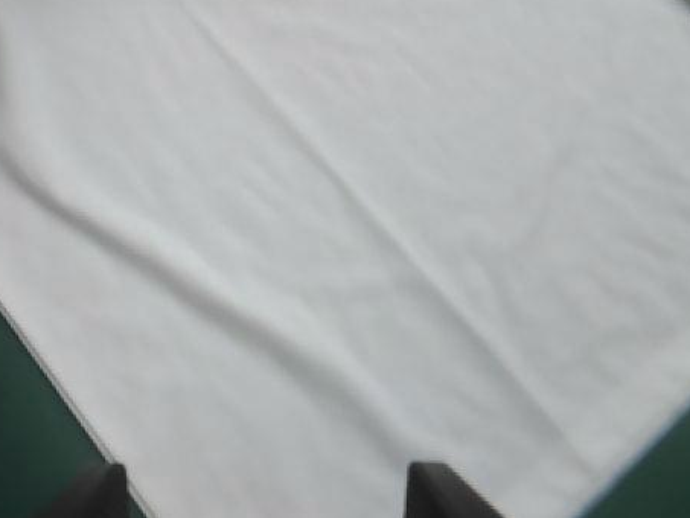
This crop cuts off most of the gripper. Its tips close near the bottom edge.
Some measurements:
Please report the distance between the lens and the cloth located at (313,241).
13.1 in
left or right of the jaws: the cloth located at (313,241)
right
